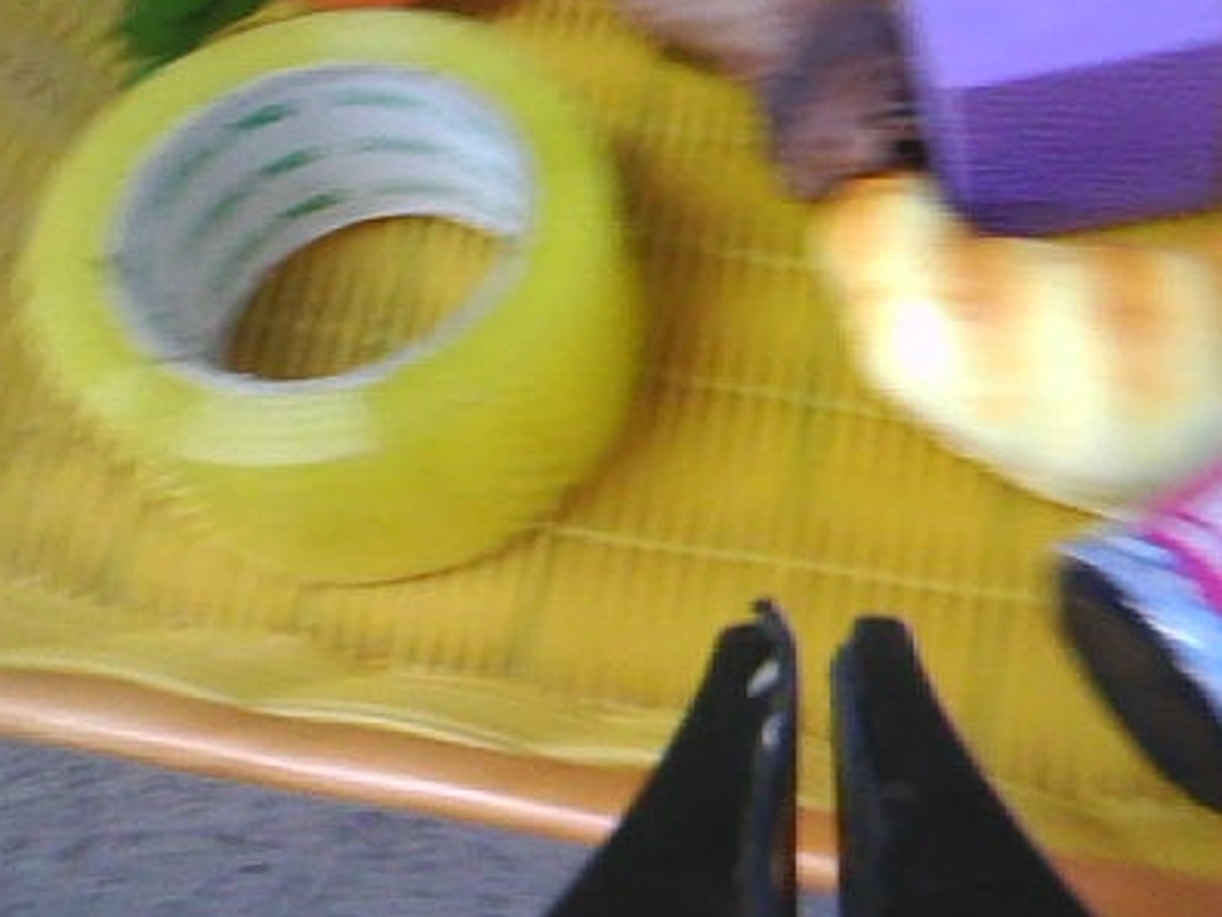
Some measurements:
1. If someone said the translucent yellow tape roll is to the right of the purple cube at (1078, 13) in this photo, would they be right?
(1) no (2) yes
(1) no
2. Suppose a calibration error shifted a marker from the purple cube at (1078, 13) to the translucent yellow tape roll. In which direction is the shift, right or left?
(1) left (2) right
(1) left
